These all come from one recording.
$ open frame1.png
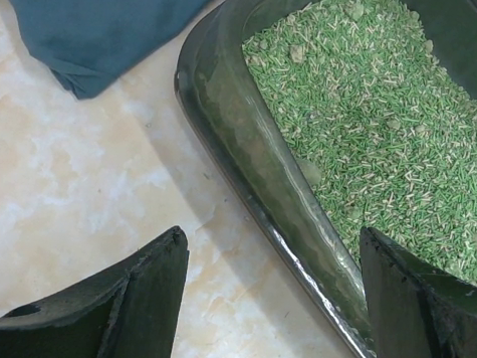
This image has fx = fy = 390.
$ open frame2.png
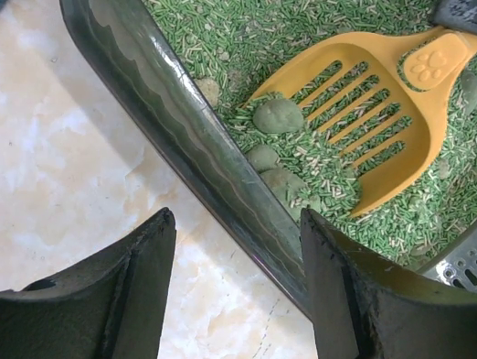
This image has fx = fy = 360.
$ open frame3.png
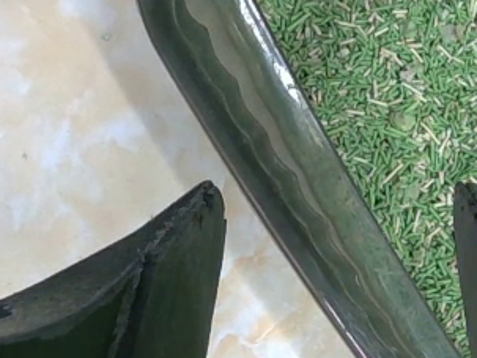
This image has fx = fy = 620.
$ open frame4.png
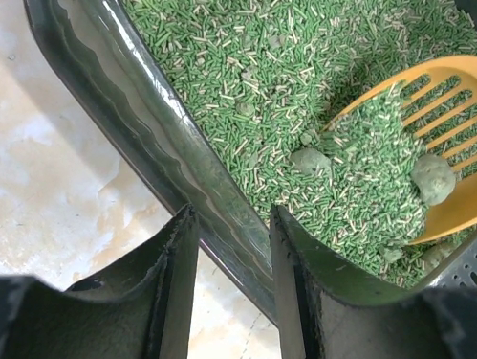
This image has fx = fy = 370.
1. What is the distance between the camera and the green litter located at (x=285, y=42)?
22.5 cm
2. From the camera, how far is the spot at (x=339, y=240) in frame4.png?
24.4 cm
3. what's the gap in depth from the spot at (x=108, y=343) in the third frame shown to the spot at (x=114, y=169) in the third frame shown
20.8 cm
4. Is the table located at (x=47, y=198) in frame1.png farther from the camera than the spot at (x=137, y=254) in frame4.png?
yes
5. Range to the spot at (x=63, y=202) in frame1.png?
30.2 cm
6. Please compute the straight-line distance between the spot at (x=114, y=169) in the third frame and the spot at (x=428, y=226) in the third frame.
14.1 cm
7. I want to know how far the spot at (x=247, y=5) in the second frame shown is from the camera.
24.7 cm
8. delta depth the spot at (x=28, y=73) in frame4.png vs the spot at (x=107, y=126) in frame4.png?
4.1 cm
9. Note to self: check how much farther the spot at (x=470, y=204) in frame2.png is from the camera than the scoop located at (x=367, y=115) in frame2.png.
4.3 cm
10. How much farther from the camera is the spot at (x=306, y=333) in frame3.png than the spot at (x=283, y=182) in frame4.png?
5.6 cm
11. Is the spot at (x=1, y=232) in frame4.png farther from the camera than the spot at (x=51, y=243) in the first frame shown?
no
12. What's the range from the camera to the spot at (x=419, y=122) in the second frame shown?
20.2 cm
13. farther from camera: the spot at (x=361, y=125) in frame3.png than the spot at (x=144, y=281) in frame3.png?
yes
